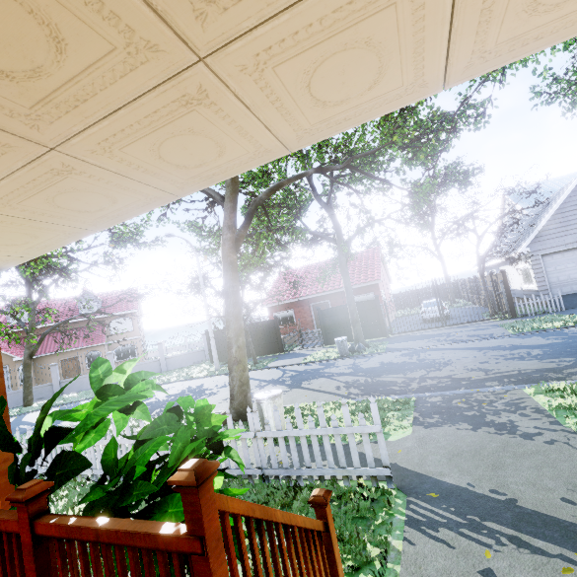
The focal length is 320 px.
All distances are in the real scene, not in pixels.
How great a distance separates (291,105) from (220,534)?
206 cm

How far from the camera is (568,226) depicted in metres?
17.2

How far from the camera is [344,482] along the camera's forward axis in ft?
14.7

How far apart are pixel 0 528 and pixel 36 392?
2807cm

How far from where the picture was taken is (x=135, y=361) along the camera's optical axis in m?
3.92

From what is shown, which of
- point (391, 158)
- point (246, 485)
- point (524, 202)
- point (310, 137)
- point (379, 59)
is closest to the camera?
point (379, 59)

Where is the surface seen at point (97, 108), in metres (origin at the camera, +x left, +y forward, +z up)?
(0.90, 1.50, 0.84)

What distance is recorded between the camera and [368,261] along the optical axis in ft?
89.5

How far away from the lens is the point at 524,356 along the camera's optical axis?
9.57 meters

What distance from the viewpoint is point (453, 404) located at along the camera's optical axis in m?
6.84

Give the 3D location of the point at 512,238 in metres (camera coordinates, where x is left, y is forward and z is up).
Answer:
(-16.53, 23.08, 3.69)

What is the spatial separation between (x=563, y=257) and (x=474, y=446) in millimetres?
18069

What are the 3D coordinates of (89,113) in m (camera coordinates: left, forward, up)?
(0.95, 1.52, 0.83)

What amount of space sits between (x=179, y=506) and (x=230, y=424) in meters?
2.84

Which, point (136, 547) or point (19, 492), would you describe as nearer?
point (136, 547)

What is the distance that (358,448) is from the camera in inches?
220

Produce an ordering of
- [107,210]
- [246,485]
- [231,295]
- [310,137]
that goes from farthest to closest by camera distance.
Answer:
[231,295]
[246,485]
[107,210]
[310,137]

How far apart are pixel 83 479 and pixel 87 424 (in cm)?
607

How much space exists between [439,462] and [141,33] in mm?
5643

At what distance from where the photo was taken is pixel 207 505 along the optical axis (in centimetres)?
122

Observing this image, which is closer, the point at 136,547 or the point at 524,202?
the point at 136,547

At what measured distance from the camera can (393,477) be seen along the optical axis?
4.46 m

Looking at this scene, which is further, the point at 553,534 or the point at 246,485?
the point at 246,485
